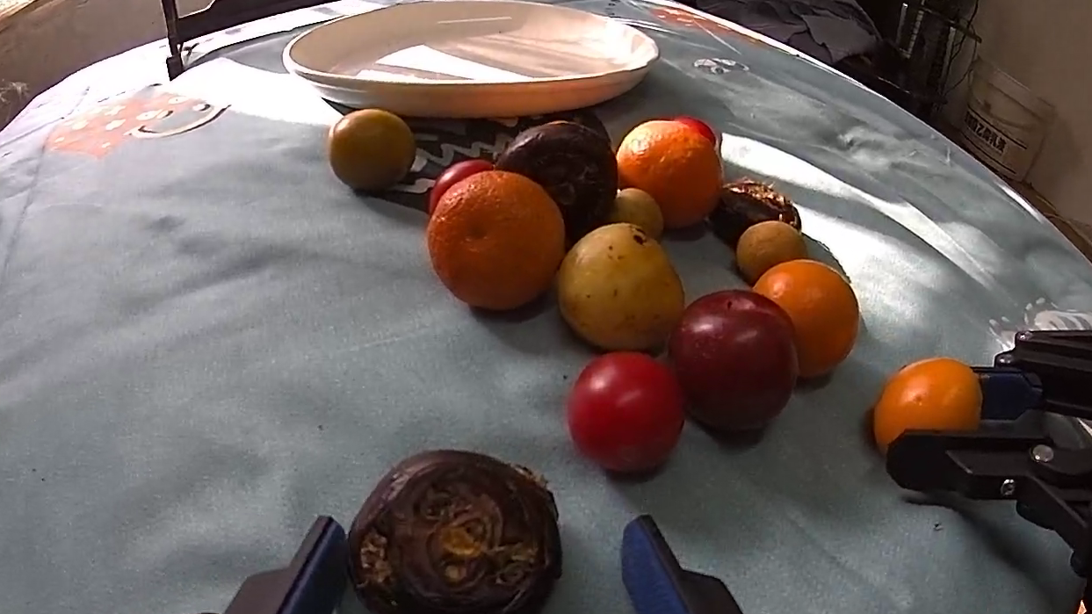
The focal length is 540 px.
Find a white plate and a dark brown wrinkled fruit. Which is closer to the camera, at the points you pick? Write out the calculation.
White plate: pixel (445, 55), depth: about 35.2 cm
Dark brown wrinkled fruit: pixel (455, 539), depth: about 10.3 cm
Depths: 10.3 < 35.2
Answer: dark brown wrinkled fruit
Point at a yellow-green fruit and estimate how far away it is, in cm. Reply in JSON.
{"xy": [616, 285], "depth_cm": 14.6}
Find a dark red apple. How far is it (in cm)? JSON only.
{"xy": [734, 357], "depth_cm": 12.5}
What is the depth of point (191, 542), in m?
0.123
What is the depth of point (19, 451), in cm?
13.8
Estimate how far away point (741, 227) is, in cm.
19.6
